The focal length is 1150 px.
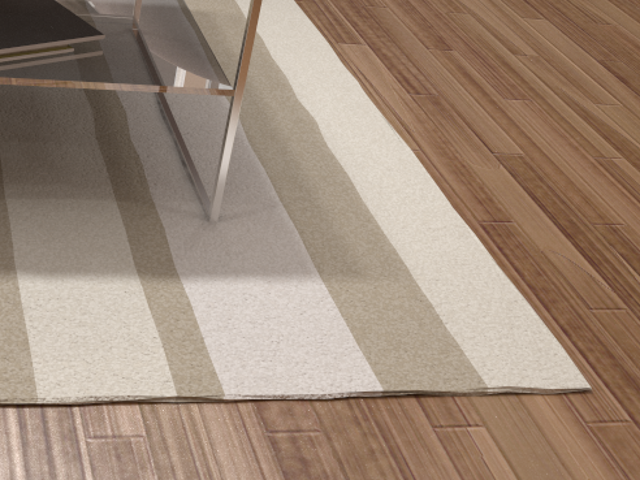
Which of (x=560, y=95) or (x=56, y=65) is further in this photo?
(x=560, y=95)

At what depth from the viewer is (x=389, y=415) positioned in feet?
5.74

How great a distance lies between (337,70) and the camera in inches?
110

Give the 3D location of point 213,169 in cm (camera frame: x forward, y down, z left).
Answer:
(226, -14, 21)

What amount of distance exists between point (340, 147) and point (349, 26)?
75 cm

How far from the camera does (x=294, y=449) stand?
1.64m

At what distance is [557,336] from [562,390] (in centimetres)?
16

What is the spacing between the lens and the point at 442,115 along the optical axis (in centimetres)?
273

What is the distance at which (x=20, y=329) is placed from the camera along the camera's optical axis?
66.9 inches

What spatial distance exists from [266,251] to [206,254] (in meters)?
0.11

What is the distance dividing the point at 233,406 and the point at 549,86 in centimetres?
165

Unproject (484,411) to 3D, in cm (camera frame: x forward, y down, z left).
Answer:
(181, 26, -25)

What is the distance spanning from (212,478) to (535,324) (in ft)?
2.36

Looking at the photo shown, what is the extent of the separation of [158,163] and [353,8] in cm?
121

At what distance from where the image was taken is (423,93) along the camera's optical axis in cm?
282

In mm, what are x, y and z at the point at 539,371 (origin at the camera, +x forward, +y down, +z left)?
(1913, 207, -346)

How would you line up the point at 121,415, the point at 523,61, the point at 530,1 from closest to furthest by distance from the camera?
the point at 121,415, the point at 523,61, the point at 530,1

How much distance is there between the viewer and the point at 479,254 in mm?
2195

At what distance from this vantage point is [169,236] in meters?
2.01

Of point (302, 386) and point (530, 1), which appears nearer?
point (302, 386)

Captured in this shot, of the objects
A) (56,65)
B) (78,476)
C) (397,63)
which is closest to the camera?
(78,476)

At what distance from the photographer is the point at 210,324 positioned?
5.97 feet

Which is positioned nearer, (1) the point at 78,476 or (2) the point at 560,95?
(1) the point at 78,476
